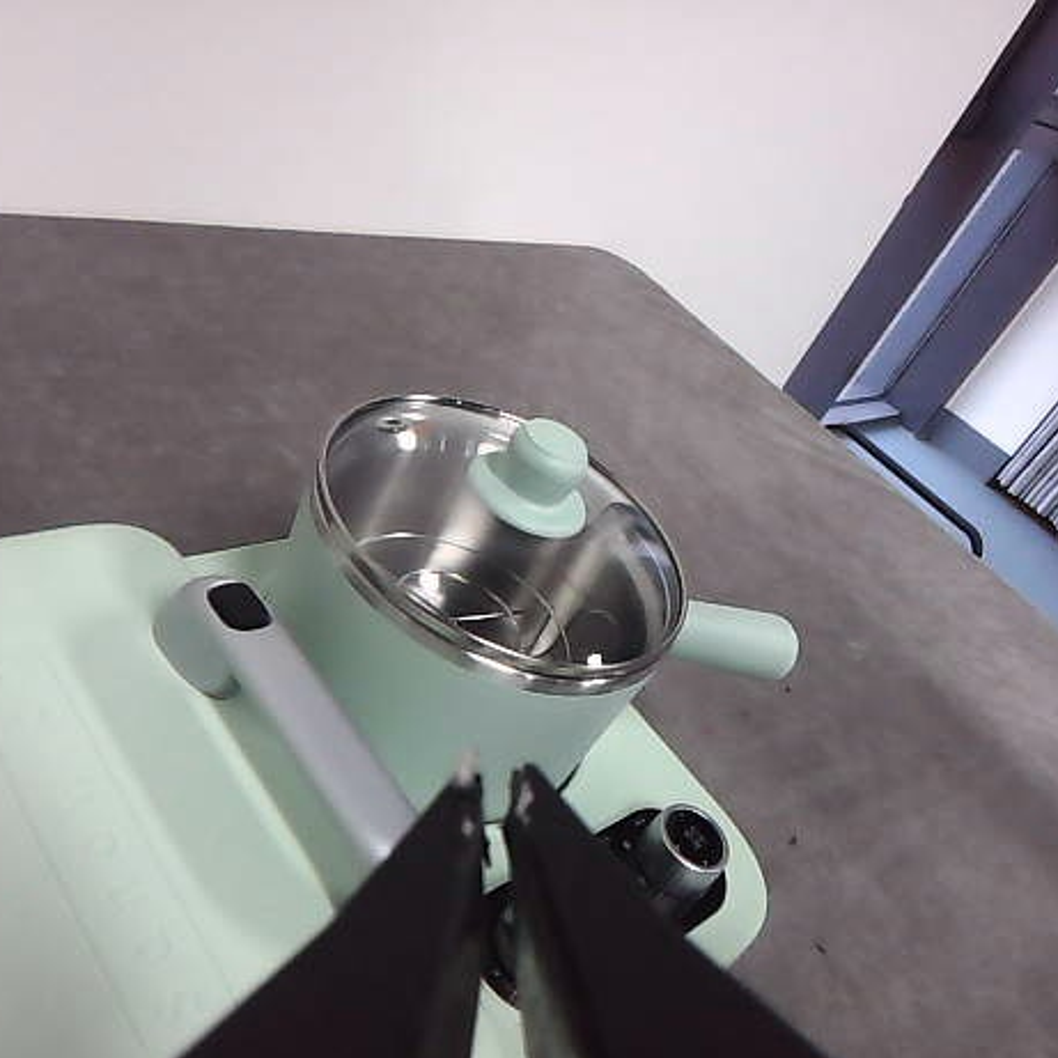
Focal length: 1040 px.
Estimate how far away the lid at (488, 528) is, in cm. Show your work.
True span ≈ 15.1 cm
Opposite edges: (340, 425), (664, 650)
Apparent span = sqrt((664 - 340)^2 + (650 - 425)^2) = 394 px
Depth = focal length * true span / apparent span = 1040 * 15.1 / 394 = 39.9 cm
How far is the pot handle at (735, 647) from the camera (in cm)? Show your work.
True span ≈ 2.9 cm
Opposite edges: (731, 671), (743, 608)
Apparent span = sqrt((743 - 731)^2 + (671 - 608)^2) = 64 px
Depth = focal length * true span / apparent span = 1040 * 2.9 / 64 = 47.1 cm
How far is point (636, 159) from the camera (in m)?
1.093
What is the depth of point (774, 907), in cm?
52.0
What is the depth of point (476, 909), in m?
0.108
